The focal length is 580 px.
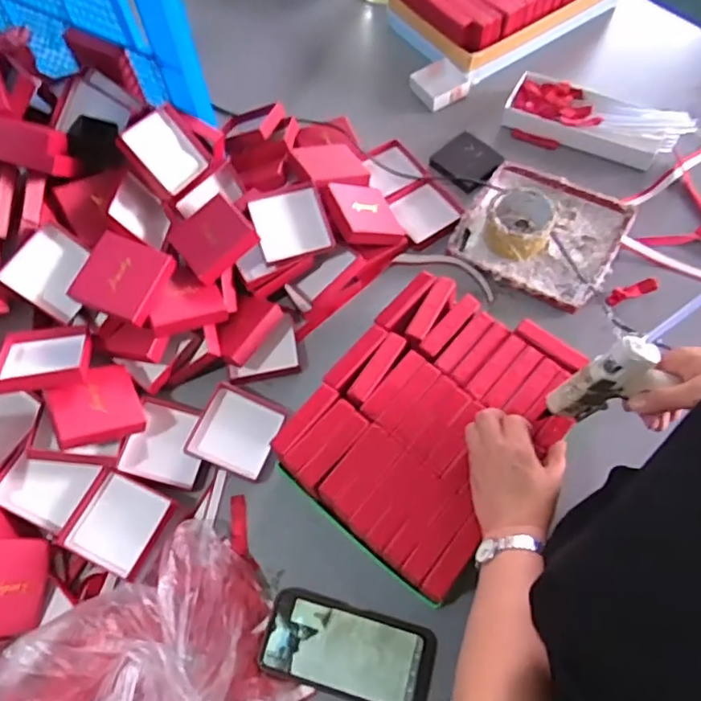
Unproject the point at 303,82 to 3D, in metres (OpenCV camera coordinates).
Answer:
(-0.086, -0.488, 1.061)

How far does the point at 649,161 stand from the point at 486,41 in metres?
0.32

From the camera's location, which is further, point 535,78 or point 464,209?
point 535,78

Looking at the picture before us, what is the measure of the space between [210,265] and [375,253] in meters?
0.22

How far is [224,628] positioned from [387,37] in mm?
1010

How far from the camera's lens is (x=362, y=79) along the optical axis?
3.493ft

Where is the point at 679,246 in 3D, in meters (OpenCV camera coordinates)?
(0.461, -0.146, 0.817)

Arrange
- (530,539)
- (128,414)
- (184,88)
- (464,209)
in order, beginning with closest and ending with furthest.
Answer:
(530,539)
(128,414)
(184,88)
(464,209)

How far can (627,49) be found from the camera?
113.8 centimetres

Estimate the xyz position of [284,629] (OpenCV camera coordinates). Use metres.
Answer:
(-0.068, 0.289, 0.604)

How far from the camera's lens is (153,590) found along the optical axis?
1.914 ft

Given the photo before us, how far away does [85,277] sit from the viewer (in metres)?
0.68

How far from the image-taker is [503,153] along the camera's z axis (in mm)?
934

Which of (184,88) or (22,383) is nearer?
(22,383)

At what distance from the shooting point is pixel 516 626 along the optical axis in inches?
16.56

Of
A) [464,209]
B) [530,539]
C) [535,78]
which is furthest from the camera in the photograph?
[535,78]

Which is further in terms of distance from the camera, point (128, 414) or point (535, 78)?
point (535, 78)

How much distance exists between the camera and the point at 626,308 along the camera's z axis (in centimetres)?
77.4

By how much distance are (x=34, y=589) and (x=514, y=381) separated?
551 mm

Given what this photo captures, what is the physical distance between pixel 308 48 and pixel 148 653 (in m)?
1.00

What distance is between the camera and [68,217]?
2.428 feet

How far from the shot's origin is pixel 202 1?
3.503 ft

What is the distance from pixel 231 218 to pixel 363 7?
63.7 cm
